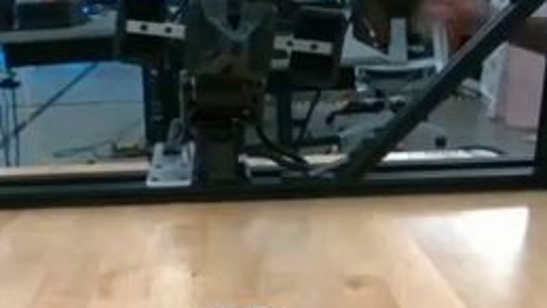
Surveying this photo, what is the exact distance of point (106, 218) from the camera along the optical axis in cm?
70.7

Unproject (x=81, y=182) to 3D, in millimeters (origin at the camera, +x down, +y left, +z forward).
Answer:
(34, 232, 802)

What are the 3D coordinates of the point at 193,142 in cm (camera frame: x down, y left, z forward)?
(-1.3, 10.1, 84.5)

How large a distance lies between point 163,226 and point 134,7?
0.222 m

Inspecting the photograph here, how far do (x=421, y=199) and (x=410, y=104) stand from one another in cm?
10.3

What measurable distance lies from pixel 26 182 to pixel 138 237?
23.0 cm

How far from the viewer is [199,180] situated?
76.2cm

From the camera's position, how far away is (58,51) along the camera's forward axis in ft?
4.439

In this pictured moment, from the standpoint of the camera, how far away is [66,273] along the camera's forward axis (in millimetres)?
572

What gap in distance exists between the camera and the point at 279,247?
0.629m

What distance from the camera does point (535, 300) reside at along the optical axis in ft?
1.734

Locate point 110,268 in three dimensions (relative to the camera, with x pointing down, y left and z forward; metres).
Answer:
(0.100, 0.142, 0.578)

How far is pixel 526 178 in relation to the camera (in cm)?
79.7

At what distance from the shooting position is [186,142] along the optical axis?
0.858 m

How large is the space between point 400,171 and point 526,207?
0.140 metres

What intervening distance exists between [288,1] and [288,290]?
25.3 cm

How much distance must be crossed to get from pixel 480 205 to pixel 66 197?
443 millimetres

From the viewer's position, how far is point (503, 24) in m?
0.752
